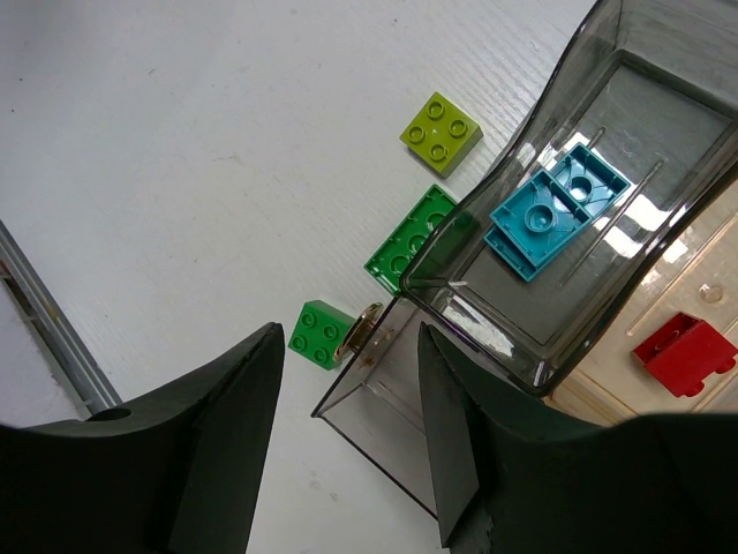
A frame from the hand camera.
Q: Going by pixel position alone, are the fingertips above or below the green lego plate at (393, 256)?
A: In the 2D image, the fingertips are below the green lego plate at (393, 256).
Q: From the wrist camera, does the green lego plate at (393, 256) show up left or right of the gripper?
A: The answer is right.
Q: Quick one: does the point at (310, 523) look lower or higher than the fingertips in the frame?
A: The point at (310, 523) is lower in the frame.
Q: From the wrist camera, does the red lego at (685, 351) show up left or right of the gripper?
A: The answer is right.
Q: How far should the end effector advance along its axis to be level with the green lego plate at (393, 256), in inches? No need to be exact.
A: Still 4 in.
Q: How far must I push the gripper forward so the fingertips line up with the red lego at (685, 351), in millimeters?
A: 19 mm along the approach axis.
